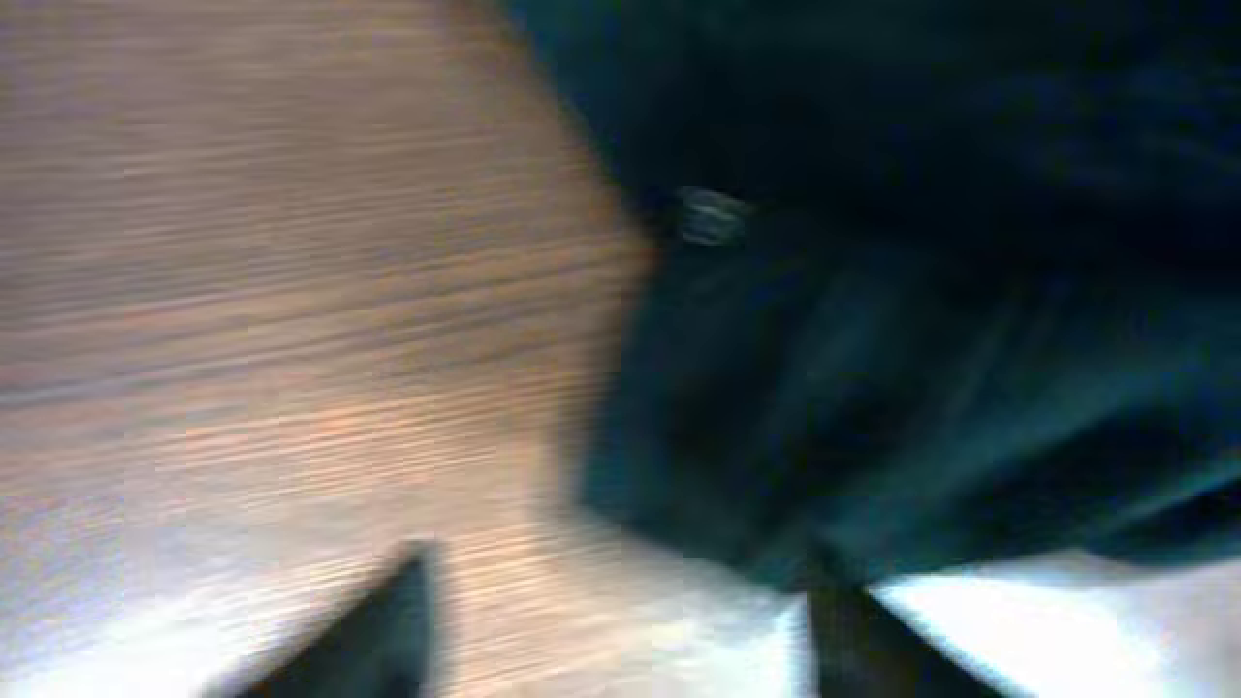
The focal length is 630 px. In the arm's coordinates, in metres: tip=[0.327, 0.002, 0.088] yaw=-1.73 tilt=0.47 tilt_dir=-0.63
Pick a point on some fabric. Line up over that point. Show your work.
Fabric: at (927, 384)
Spot straight below the gripper: (544, 445)
Error right in the image ~ 0.125 m
Error up in the image ~ 0.019 m
Image right, in the arm's axes = (cos(yaw), sin(yaw)) = (cos(-1.73), sin(-1.73)) = (-0.159, -0.987)
Image up, in the arm's axes = (-sin(yaw), cos(yaw)) = (0.987, -0.159)
Move = error right * image right + error up * image up = 0.125 * (-0.159, -0.987) + 0.019 * (0.987, -0.159) = (-0.001, -0.126) m
Target = tip + move = (0.327, 0.002) + (-0.001, -0.126) = (0.326, -0.124) m
Length of the move = sqrt((-0.001)**2 + (-0.126)**2) = 0.126 m
Lined up already (within 0.02 m)? 0.126 >= 0.02, so no
